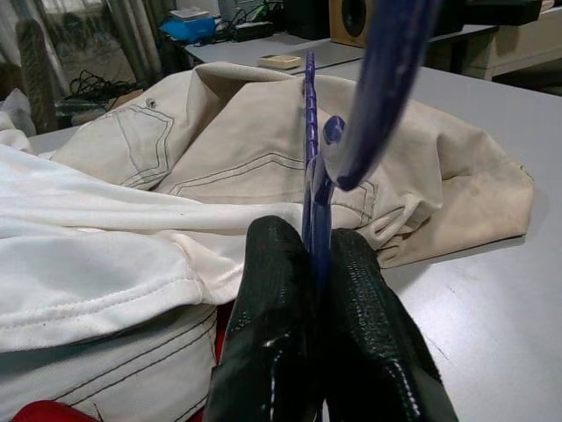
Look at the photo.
camera to the point at x=300, y=90 longer than camera to the point at x=97, y=403?
yes
Find how much deeper the point at x=188, y=162 is than the point at x=30, y=355 in this image. Report lengths in cm. Just the number.
11.0
Distance of the point at x=320, y=191 from the lens in cm? Just the number.
7.6
Depth to the point at x=118, y=162, please. Report lengths in cm. Just the number.
26.9
does the camera sit more than 10 cm from the point at x=402, y=212
yes
What is the true 3D distance from the point at x=402, y=212 to the point at x=30, y=355 in cm? Just the number.
21.0
